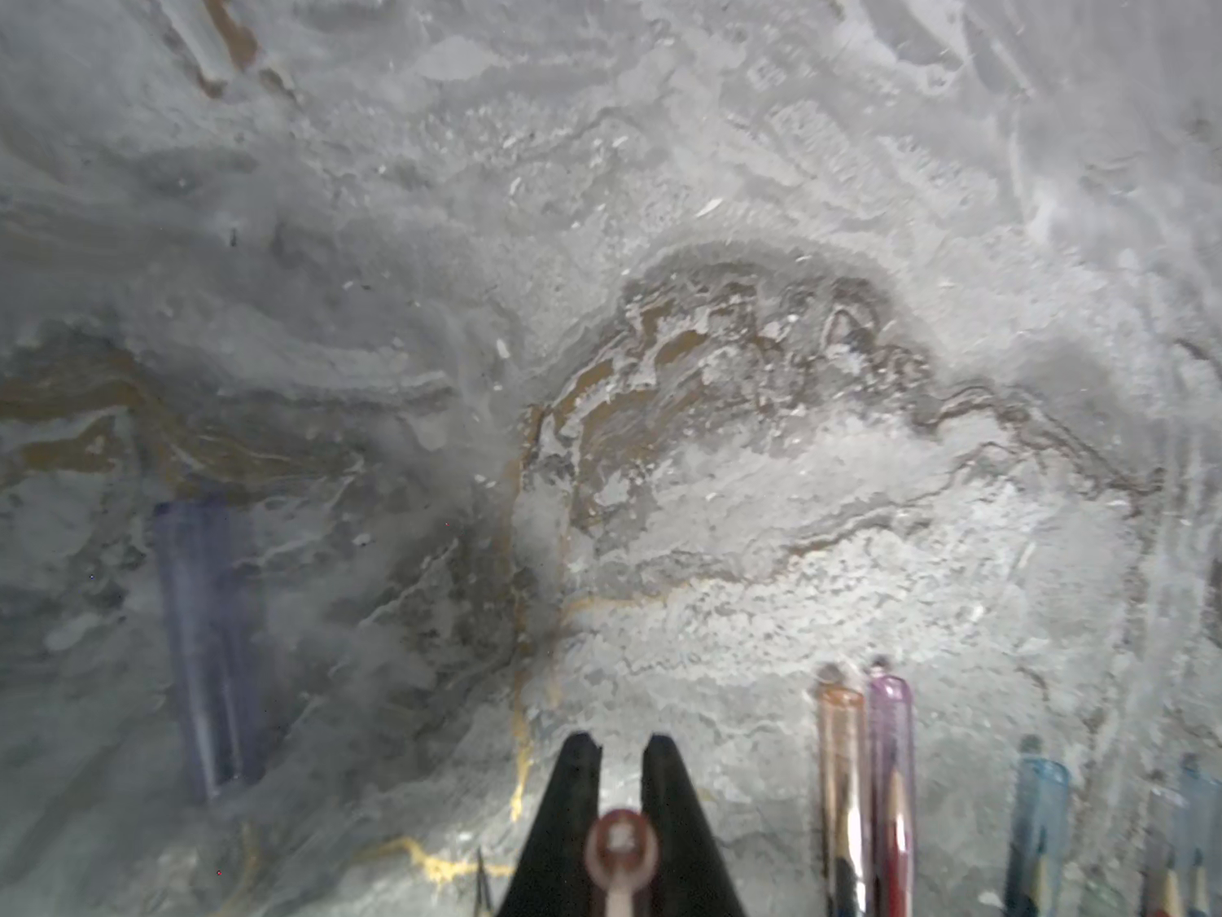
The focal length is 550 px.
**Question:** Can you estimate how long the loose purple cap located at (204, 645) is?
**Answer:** approx. 4.7 cm

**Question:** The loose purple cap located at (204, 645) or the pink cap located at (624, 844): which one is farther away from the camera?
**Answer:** the loose purple cap

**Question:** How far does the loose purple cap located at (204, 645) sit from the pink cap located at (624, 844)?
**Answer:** approx. 7.7 cm

